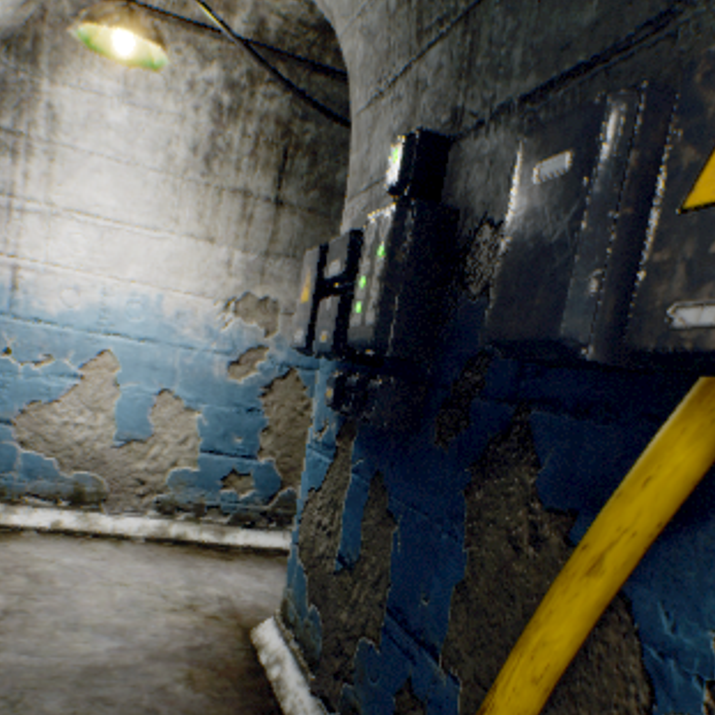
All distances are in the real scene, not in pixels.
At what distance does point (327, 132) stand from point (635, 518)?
14.2 feet

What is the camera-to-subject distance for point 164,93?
15.4 ft

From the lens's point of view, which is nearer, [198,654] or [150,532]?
[198,654]

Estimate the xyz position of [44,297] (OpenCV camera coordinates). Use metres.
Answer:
(-1.84, -0.30, 4.63)

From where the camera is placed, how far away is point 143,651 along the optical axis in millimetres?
2912

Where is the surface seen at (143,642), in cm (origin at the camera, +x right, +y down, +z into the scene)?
(-91, 122, 301)

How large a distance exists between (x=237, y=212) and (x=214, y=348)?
0.86 m

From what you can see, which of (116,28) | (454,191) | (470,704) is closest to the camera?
(470,704)

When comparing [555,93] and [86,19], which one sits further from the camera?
[86,19]

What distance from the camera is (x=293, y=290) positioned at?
199 inches

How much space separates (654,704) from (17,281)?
4.43m

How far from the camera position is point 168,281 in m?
4.83

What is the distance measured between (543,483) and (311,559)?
161cm

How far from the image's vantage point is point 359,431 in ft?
8.21

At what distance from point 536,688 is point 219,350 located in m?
4.12

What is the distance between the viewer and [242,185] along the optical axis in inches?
194

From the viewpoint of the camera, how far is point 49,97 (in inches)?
181

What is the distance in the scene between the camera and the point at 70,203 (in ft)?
15.3

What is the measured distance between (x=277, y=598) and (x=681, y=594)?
3.21 meters

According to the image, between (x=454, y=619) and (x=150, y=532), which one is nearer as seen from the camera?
(x=454, y=619)

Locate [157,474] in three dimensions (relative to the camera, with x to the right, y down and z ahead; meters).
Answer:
(-1.29, 0.79, 4.81)

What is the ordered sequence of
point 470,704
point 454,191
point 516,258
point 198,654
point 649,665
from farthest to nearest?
point 198,654, point 454,191, point 470,704, point 516,258, point 649,665

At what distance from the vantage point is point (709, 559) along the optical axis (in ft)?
3.13
